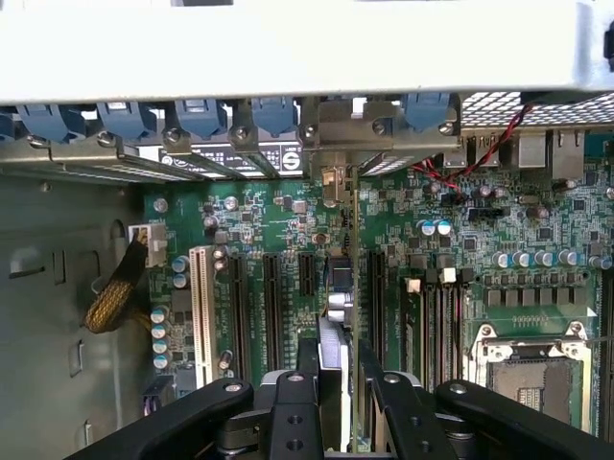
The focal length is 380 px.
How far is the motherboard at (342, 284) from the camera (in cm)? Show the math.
Physical size ≈ 27.5 cm
Edge pixels: (150, 284), (602, 284)
Size in pixels = 602 − 150 = 452 px
Distance = focal length × physical size ÷ size in pixels = 380 × 27.5 ÷ 452 = 23.1 cm
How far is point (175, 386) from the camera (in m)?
0.22
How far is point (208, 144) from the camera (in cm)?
11.4
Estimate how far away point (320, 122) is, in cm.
11.1
